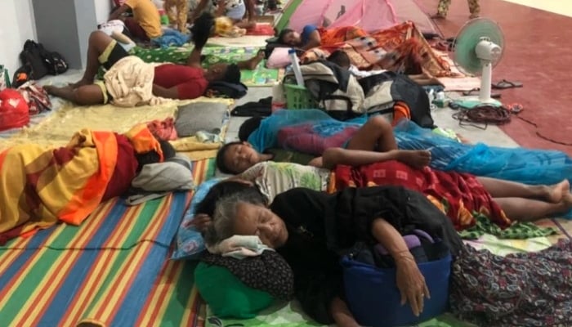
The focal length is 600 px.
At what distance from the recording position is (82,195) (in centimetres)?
266

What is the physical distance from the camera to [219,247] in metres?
2.03

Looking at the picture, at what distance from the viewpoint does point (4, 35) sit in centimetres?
450

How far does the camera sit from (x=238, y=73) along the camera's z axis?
448 centimetres

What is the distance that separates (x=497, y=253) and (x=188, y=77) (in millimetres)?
2709

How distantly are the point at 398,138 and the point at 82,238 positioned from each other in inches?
57.4

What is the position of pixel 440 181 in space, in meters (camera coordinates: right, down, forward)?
(0.63, 0.07, 2.44)

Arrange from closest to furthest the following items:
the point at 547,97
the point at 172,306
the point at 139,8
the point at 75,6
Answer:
the point at 172,306
the point at 547,97
the point at 75,6
the point at 139,8

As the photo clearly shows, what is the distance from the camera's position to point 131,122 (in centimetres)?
381

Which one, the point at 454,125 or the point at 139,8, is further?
the point at 139,8

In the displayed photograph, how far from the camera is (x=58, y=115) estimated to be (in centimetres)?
394

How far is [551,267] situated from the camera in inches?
75.0

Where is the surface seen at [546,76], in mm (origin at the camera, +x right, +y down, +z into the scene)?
(2072, -693, 4770)

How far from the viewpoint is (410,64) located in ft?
15.1

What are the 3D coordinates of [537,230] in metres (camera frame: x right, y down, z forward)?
(1.00, 0.27, 2.38)

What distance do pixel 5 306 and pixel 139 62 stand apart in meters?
2.52

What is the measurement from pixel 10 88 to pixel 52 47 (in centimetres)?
116

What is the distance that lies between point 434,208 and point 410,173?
34cm

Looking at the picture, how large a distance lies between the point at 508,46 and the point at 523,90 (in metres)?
1.60

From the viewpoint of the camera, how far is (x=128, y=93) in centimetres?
412

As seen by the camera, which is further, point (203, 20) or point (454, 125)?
point (203, 20)

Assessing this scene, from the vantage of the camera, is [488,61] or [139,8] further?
[139,8]

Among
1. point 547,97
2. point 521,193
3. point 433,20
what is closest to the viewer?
point 521,193
